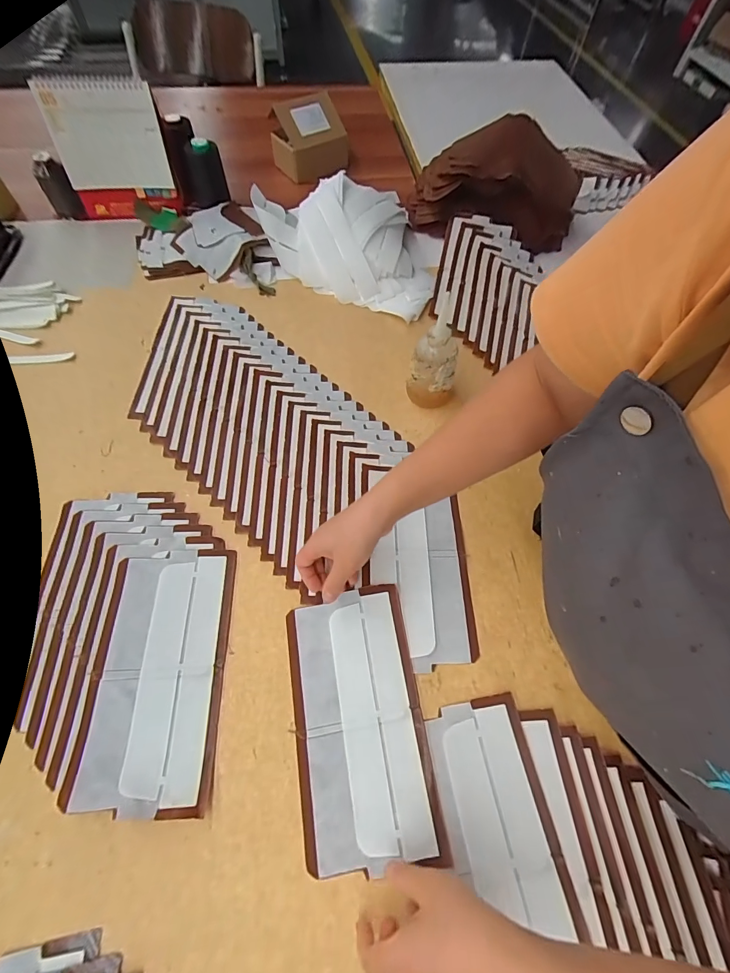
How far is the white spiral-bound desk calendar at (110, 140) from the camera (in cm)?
66.7
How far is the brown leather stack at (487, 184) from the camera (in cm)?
71.8
